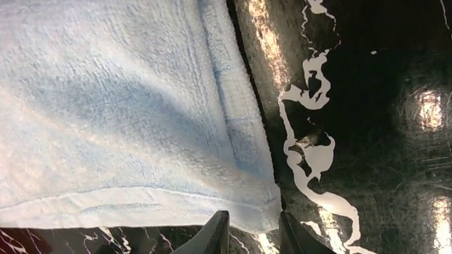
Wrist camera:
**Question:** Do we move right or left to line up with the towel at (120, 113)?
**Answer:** In the photo, the towel at (120, 113) is found to the left of the gripper.

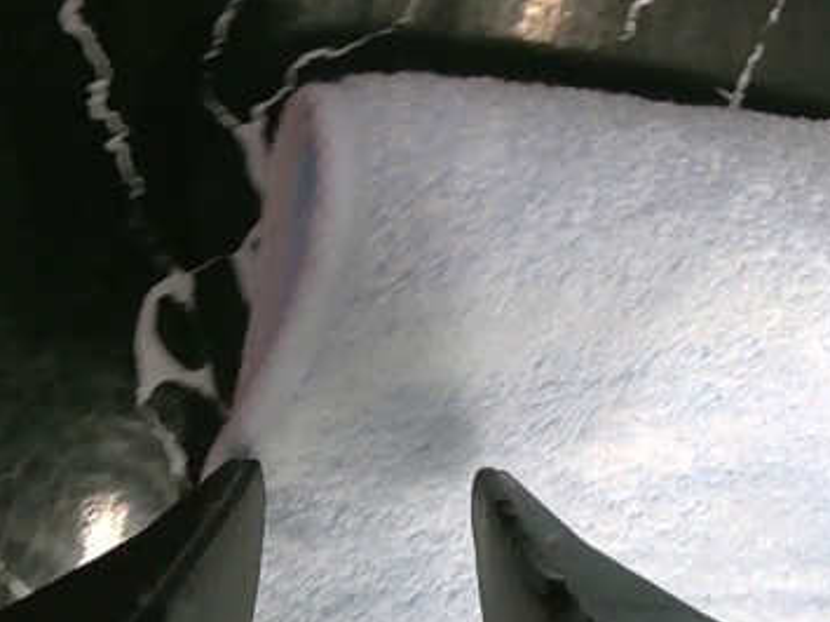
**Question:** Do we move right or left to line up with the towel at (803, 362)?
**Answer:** In the photo, the towel at (803, 362) is found to the right of the gripper.

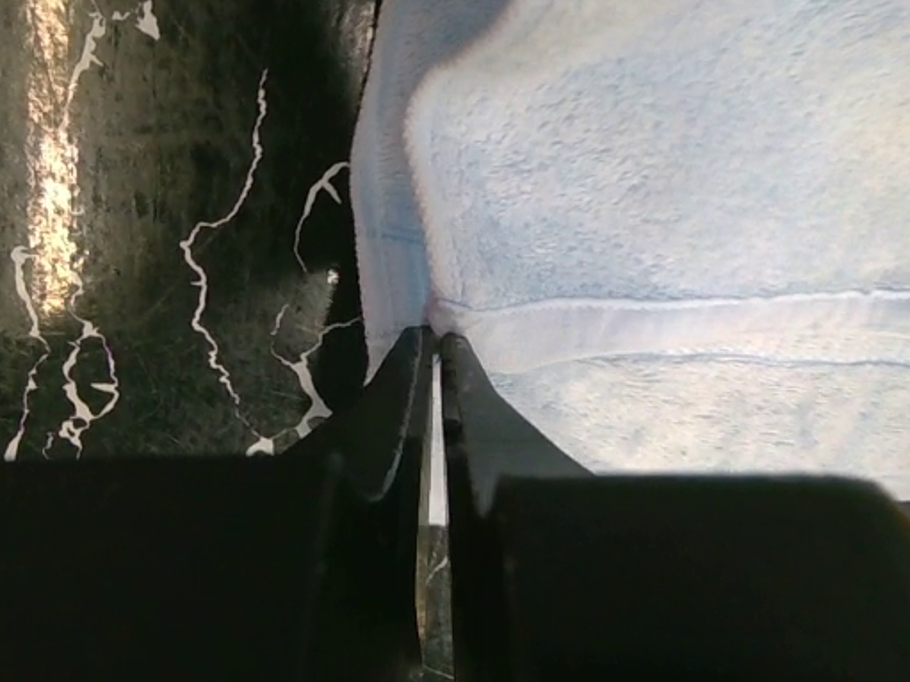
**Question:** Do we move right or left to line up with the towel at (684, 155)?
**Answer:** In the photo, the towel at (684, 155) is found to the right of the gripper.

